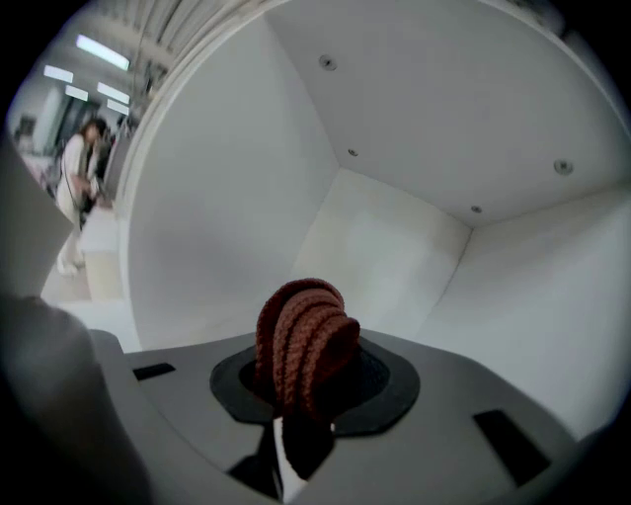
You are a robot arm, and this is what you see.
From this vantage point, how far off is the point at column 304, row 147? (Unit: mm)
155 mm
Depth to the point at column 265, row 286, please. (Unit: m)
0.231 m
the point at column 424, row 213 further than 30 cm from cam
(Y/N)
N
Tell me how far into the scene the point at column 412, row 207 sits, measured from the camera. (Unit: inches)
8.2 in
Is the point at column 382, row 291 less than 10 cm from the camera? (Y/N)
N
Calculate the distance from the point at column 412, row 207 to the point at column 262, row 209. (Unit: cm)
22.0 cm
